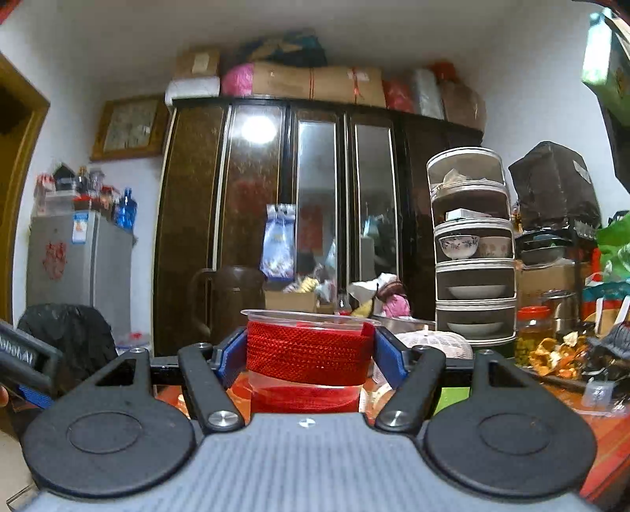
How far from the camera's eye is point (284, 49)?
4.709 feet

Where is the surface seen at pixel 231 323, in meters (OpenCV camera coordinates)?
(-0.196, 0.147, 0.698)

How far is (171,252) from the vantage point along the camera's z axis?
131.2 cm

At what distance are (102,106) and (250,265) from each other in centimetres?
213.7

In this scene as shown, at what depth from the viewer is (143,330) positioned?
1.672m

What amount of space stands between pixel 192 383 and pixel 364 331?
0.242 ft

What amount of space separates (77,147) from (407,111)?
7.974ft

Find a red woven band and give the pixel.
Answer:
(308, 357)

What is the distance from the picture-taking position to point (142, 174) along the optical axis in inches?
72.19

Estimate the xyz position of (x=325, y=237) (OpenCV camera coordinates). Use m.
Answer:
(0.068, -0.125, 1.425)

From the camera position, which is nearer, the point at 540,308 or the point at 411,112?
the point at 540,308

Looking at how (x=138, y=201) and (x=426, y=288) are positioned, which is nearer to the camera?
(x=426, y=288)

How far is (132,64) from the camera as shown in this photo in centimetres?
155.4

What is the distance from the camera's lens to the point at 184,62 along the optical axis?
1477 millimetres

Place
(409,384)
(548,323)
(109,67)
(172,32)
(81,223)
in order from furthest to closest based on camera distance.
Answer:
(109,67) > (172,32) > (81,223) > (548,323) > (409,384)

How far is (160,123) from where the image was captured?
1.891 m

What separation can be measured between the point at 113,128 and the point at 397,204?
227.3 centimetres

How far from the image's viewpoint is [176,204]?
1340 millimetres
